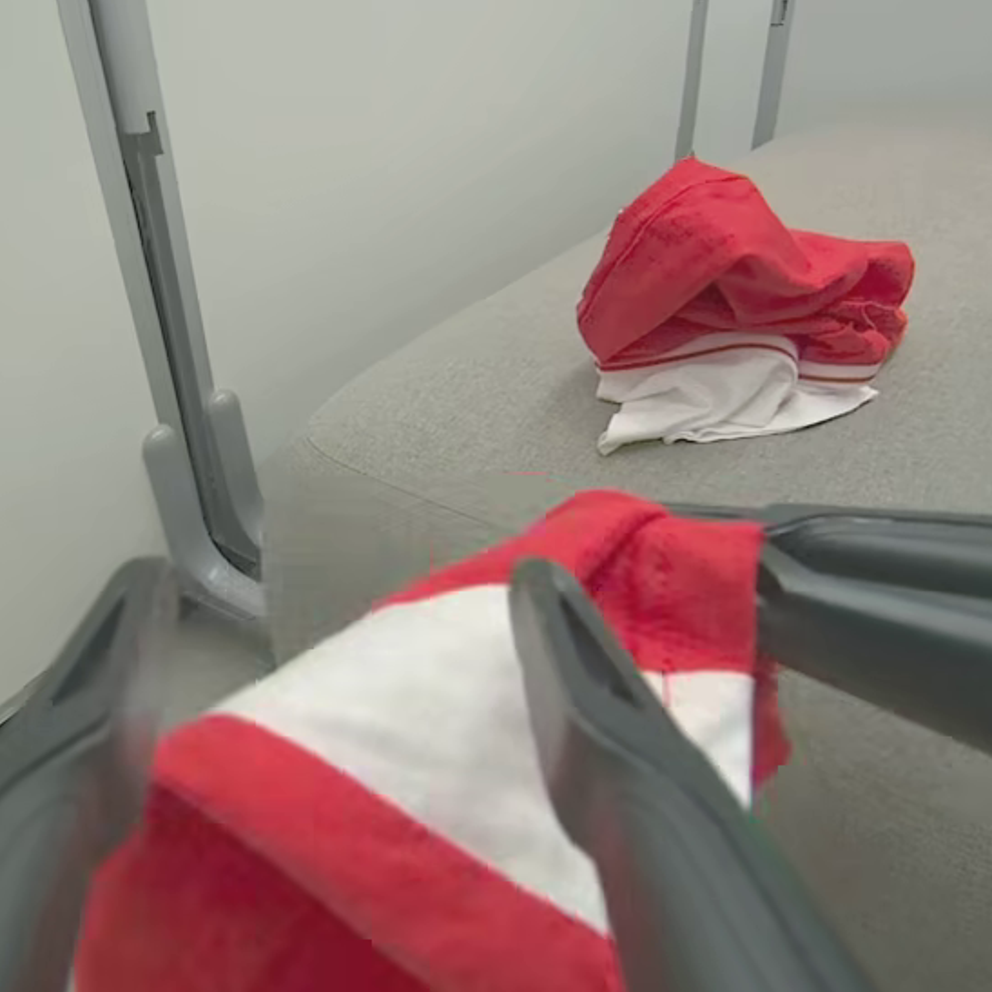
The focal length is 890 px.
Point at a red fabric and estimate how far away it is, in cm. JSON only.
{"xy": [713, 278], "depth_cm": 42.8}
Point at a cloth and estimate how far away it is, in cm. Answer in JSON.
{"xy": [320, 798], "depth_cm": 11.3}
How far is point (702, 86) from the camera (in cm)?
145.8
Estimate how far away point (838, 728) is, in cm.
37.7
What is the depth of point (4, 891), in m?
0.063
